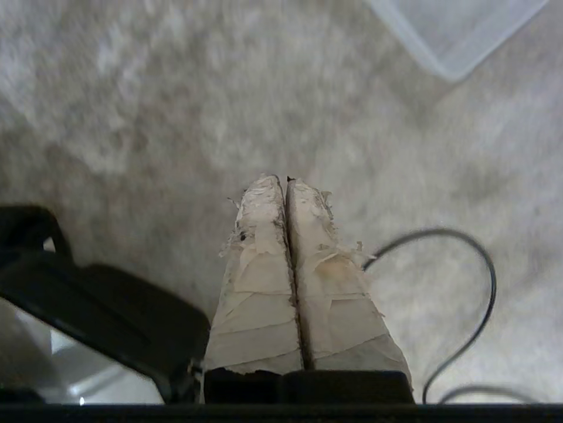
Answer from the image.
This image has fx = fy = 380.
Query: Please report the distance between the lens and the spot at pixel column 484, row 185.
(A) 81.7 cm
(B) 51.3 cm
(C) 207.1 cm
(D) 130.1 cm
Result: (B)
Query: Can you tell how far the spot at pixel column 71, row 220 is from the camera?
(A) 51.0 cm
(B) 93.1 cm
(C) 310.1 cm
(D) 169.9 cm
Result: (A)
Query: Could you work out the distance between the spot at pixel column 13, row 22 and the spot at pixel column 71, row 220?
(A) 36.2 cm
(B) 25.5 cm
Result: (B)
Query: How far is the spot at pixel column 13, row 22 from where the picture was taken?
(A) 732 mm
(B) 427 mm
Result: (B)
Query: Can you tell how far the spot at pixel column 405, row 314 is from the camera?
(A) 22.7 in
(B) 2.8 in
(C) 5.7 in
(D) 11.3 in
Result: (A)
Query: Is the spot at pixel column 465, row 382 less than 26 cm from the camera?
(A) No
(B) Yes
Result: (A)
